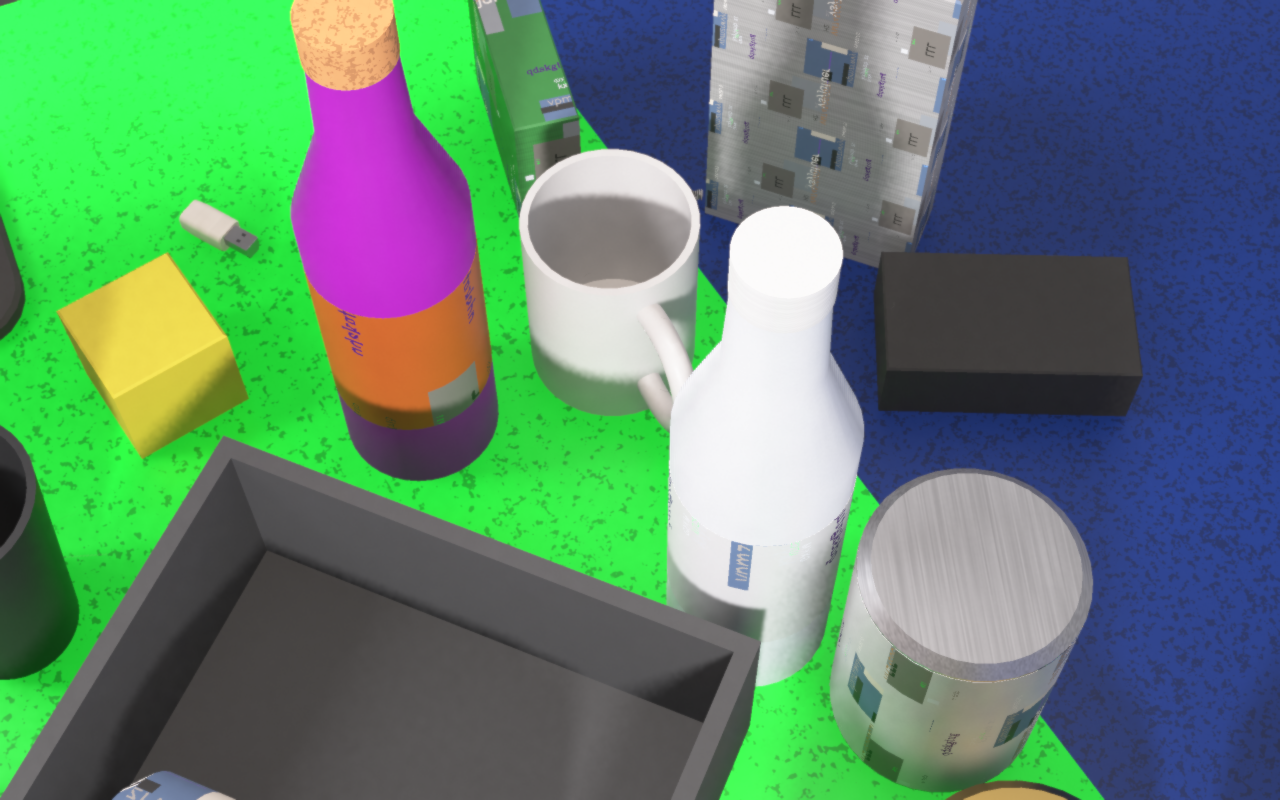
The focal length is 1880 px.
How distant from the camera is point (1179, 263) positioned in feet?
2.56

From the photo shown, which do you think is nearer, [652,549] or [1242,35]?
[652,549]

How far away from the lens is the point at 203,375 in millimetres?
717

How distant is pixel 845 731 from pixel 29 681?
0.30m

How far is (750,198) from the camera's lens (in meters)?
0.77

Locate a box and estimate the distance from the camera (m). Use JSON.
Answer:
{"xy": [523, 90], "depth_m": 0.738}

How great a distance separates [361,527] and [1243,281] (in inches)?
14.93

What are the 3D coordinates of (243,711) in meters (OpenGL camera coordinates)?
(-0.143, -0.112, -0.678)

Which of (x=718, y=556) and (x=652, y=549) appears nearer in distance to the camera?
(x=718, y=556)

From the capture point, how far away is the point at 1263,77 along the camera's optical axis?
0.83 metres

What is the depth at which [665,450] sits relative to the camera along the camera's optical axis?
736 mm

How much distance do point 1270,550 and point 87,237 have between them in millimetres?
493

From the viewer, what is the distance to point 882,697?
61.3 centimetres

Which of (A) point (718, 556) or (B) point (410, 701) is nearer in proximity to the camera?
(A) point (718, 556)

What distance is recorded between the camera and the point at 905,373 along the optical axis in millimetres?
720

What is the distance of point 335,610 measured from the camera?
2.290ft

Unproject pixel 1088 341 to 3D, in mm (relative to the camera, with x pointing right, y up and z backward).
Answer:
(173, 23, -724)

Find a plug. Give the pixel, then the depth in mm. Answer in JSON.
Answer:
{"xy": [217, 229], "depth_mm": 778}

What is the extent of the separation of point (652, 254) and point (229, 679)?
9.12 inches
